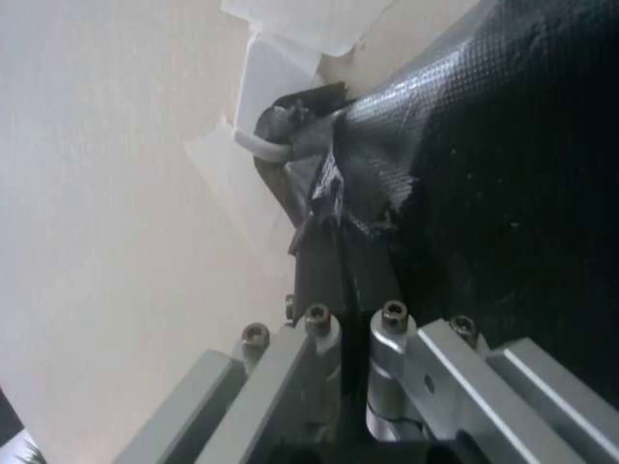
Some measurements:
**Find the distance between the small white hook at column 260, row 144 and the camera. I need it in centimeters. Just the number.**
13

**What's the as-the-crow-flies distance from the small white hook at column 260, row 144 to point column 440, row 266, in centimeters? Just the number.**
8

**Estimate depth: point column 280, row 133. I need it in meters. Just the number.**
0.13

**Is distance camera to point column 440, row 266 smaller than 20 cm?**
yes

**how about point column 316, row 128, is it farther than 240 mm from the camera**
no

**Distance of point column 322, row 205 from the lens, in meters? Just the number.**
0.13

